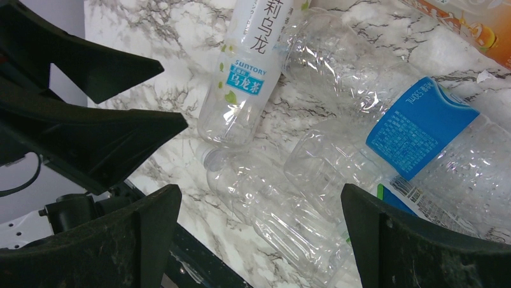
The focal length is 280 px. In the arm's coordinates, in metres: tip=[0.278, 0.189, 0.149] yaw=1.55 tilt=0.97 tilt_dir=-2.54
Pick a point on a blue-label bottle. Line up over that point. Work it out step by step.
Blue-label bottle: at (420, 130)
Spot straight below the gripper: (325, 168)
Gap right in the image ≈ 0.062 m
Gap up in the image ≈ 0.030 m
Image right, in the arm's axes = (cos(yaw), sin(yaw)) = (cos(1.55), sin(1.55)) = (0.021, 1.000)
Image up, in the arm's axes = (-sin(yaw), cos(yaw)) = (-1.000, 0.021)
Move = gap right · image right + gap up · image up = 0.062 · (0.021, 1.000) + 0.030 · (-1.000, 0.021) = (-0.029, 0.063) m
New position = tip + move = (0.278, 0.189) + (-0.029, 0.063) = (0.249, 0.252) m
Distance to move = √((-0.029)² + 0.063²) = 0.069 m
Already lined up (within 0.02 m)? 0.069 ≥ 0.02, so no
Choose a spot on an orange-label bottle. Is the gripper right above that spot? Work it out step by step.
Orange-label bottle: at (503, 28)
Spot straight below the gripper: (325, 168)
Gap right in the image ≈ 0.095 m
Gap up in the image ≈ 0.082 m
Image right, in the arm's axes = (cos(yaw), sin(yaw)) = (cos(1.55), sin(1.55)) = (0.021, 1.000)
Image up, in the arm's axes = (-sin(yaw), cos(yaw)) = (-1.000, 0.021)
Move = gap right · image right + gap up · image up = 0.095 · (0.021, 1.000) + 0.082 · (-1.000, 0.021) = (-0.080, 0.097) m
New position = tip + move = (0.278, 0.189) + (-0.080, 0.097) = (0.198, 0.286) m
Distance to move = √((-0.080)² + 0.097²) = 0.126 m
Lined up (within 0.02 m)? 0.126 ≥ 0.02, so no
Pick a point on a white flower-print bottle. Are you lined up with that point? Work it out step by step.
White flower-print bottle: at (251, 76)
Spot straight below the gripper: (325, 168)
Gap right in the image ≈ -0.083 m
Gap up in the image ≈ 0.074 m
Image right, in the arm's axes = (cos(yaw), sin(yaw)) = (cos(1.55), sin(1.55)) = (0.021, 1.000)
Image up, in the arm's axes = (-sin(yaw), cos(yaw)) = (-1.000, 0.021)
Move = gap right · image right + gap up · image up = -0.083 · (0.021, 1.000) + 0.074 · (-1.000, 0.021) = (-0.076, -0.081) m
New position = tip + move = (0.278, 0.189) + (-0.076, -0.081) = (0.202, 0.108) m
Distance to move = √((-0.076)² + (-0.081)²) = 0.111 m
Lined up (within 0.02 m)? 0.111 ≥ 0.02, so no
